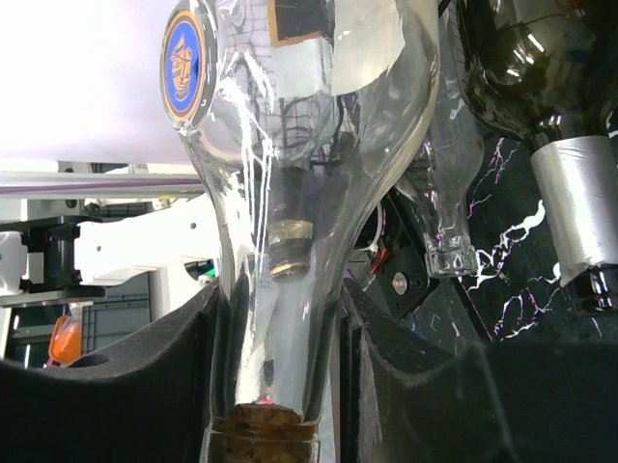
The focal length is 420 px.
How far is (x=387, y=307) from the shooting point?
410 mm

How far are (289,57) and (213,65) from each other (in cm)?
2.0

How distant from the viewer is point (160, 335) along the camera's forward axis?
0.089 meters

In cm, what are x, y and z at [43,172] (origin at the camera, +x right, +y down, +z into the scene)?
(-40.6, -9.1, 63.2)

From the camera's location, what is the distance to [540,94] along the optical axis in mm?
174

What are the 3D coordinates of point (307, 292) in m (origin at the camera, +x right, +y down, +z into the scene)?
(0.000, 0.017, 0.114)

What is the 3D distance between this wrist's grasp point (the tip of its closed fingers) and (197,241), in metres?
0.234

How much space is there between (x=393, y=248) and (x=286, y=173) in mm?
302

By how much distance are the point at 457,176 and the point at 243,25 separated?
0.194m

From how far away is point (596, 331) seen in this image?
0.223 m

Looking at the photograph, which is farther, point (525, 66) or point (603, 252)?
point (525, 66)

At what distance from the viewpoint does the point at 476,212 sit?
0.300 m

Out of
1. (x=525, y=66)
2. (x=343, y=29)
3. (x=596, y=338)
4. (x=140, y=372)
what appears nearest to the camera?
(x=140, y=372)

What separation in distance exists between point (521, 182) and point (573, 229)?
0.364ft

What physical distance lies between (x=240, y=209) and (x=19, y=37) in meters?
0.533

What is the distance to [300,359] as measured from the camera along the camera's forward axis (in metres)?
0.112

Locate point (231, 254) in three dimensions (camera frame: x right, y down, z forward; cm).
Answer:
(-2.2, 0.6, 11.5)

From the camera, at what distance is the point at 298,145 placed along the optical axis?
10.6cm

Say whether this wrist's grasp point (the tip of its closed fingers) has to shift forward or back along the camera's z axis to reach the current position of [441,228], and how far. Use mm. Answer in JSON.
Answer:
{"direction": "forward", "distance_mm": 109}

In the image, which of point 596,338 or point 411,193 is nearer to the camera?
point 596,338

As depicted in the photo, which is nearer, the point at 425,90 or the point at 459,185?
the point at 425,90

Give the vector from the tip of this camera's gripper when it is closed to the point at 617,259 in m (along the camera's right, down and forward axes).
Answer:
(0.121, -0.009, 0.002)

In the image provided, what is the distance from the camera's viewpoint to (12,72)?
50.9cm

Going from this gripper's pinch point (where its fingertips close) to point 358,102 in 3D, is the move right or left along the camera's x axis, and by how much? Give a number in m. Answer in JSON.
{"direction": "right", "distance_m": 0.022}

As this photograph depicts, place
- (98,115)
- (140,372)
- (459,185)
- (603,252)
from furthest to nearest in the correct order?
(98,115), (459,185), (603,252), (140,372)

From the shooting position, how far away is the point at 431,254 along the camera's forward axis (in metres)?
0.259

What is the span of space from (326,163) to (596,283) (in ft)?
0.380
